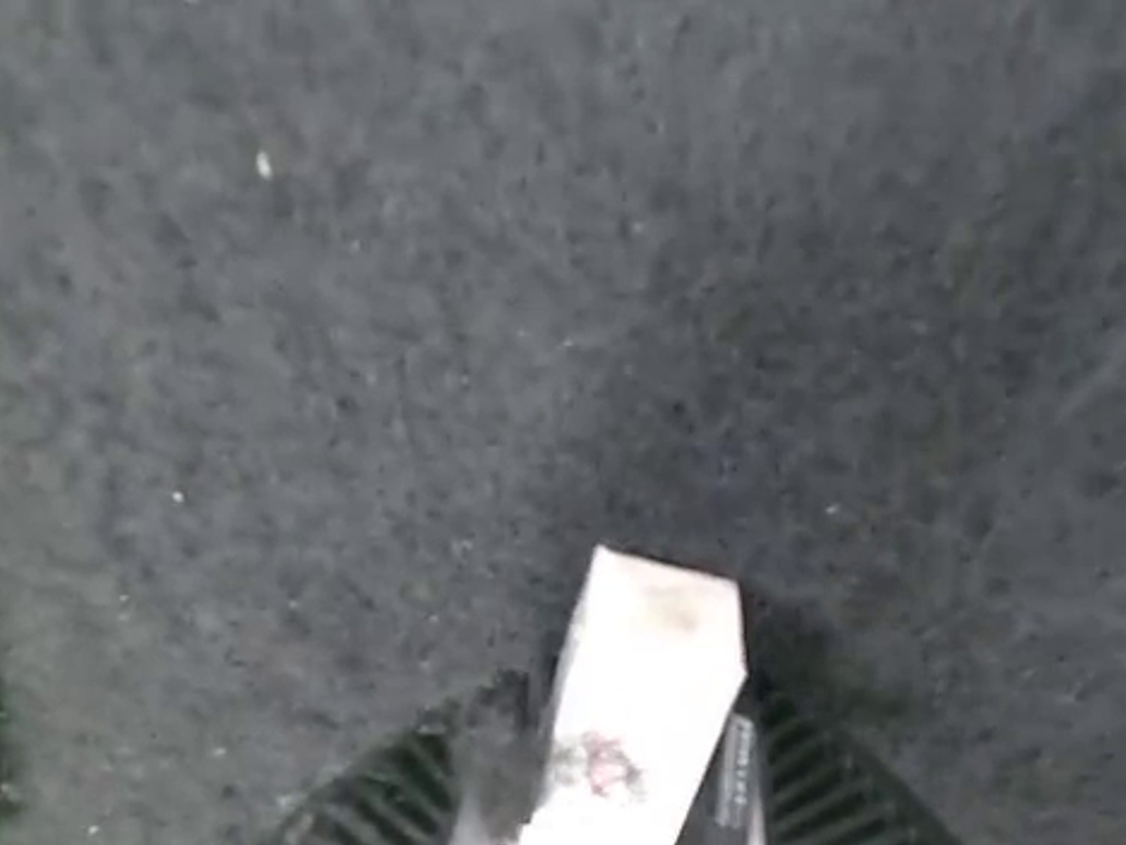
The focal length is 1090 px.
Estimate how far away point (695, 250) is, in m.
0.09
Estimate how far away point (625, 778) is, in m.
0.12
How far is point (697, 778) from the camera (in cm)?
11.5
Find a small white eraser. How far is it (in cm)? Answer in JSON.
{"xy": [649, 678], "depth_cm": 10.8}
